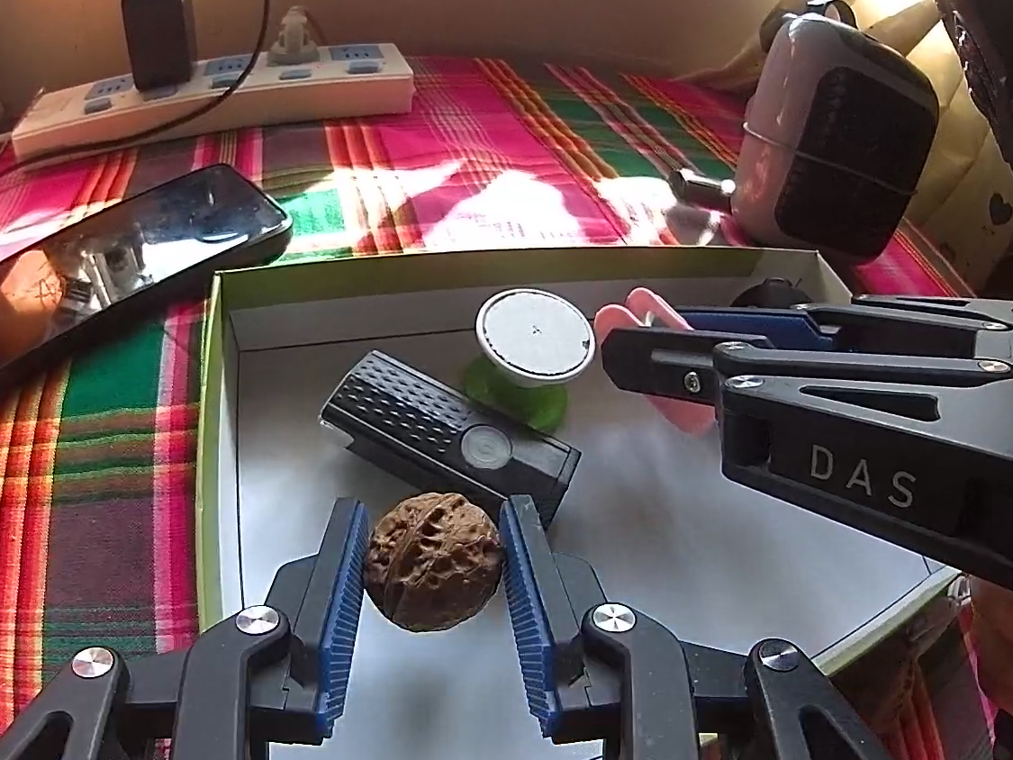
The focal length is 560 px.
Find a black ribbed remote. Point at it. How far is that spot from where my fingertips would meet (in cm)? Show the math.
Where the fingertips would meet: at (430, 516), depth ≈ 13.1 cm
Black ribbed remote: at (446, 427), depth ≈ 14.0 cm
Ahead = object depth - fingertip depth = 14.0 - 13.1 = 0.9 cm
Right of the fingertips ≈ 0.4 cm
Down from the fingertips ≈ -2.1 cm
Straight-line distance = sqrt(ahead^2 + right^2 + down^2) = sqrt(0.9^2 + 0.4^2 + (-2.1)^2) = 2.3 cm
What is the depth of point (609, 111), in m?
0.357
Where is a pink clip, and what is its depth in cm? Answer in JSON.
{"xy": [653, 305], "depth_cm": 15.9}
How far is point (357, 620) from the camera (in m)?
0.094
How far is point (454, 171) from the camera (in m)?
0.266
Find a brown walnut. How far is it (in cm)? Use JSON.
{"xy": [434, 559], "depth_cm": 10.1}
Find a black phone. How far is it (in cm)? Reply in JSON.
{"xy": [108, 274], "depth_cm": 18.6}
